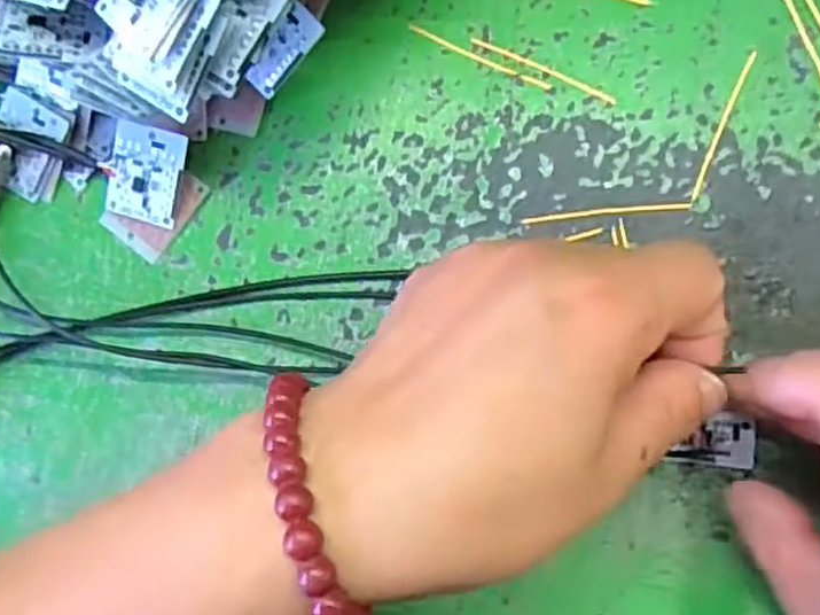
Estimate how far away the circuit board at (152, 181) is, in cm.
27.5
